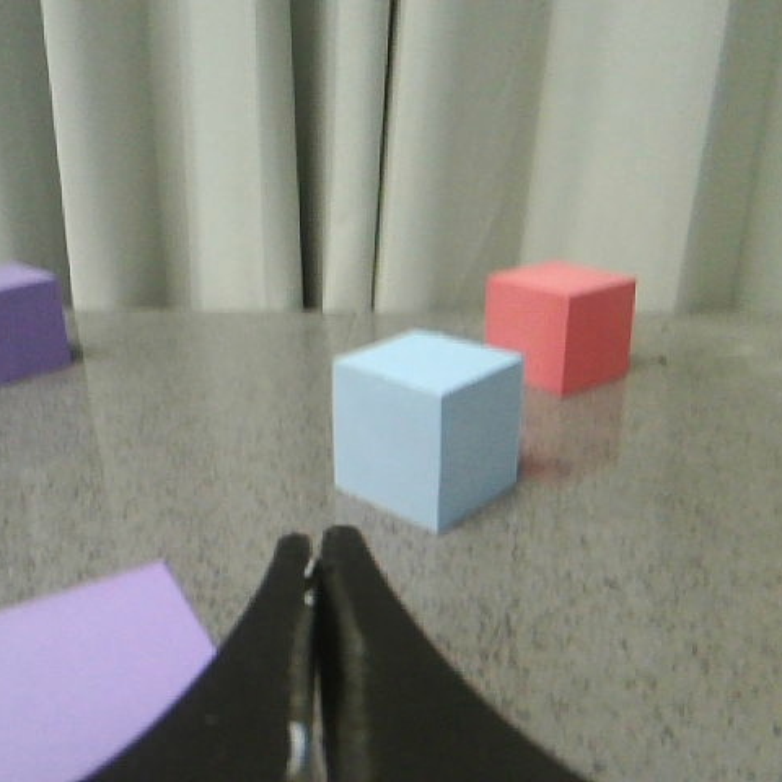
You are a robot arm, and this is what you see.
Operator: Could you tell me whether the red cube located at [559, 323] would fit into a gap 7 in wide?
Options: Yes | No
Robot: Yes
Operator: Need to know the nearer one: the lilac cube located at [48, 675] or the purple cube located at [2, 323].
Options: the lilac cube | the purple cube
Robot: the lilac cube
